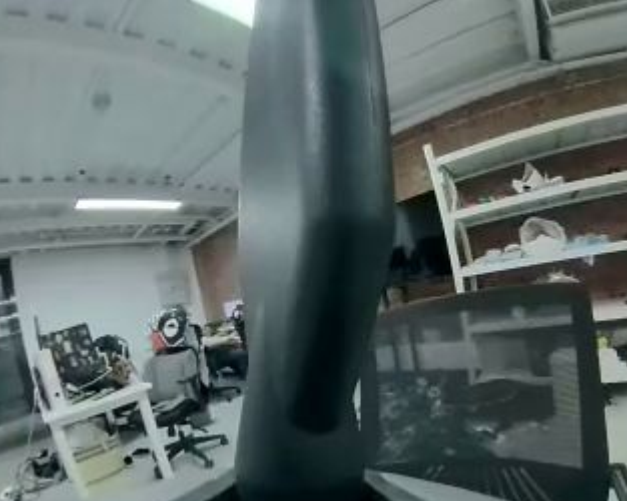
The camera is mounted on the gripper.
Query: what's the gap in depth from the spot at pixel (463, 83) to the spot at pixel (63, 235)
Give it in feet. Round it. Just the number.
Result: 4
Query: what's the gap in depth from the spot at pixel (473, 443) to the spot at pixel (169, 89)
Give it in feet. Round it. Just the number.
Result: 6
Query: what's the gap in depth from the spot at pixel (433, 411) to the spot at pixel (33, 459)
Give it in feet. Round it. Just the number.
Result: 4
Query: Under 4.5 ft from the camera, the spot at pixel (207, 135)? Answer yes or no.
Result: no
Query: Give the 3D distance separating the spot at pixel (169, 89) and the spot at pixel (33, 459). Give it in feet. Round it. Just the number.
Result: 12
